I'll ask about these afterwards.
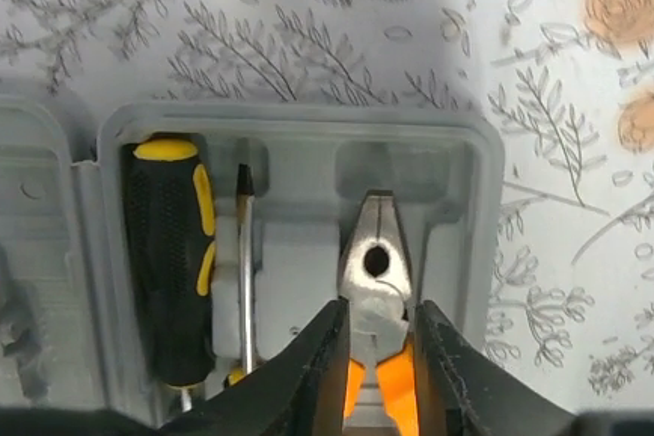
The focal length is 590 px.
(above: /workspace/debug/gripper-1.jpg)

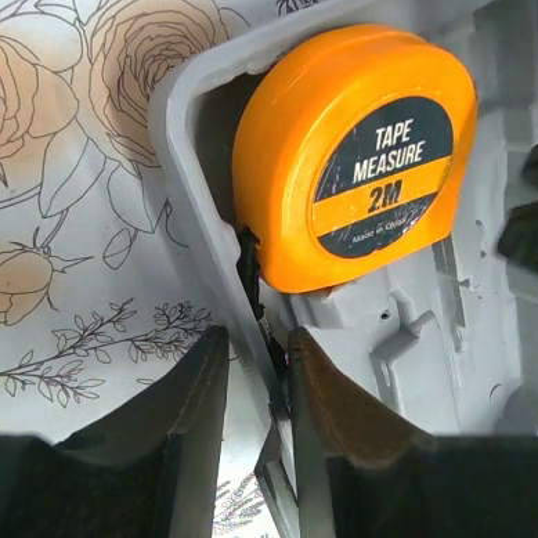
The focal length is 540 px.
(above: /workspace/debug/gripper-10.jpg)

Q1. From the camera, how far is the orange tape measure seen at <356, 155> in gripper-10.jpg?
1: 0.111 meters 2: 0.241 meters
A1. 1

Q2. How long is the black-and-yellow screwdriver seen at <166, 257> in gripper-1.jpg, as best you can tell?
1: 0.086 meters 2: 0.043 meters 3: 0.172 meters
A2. 1

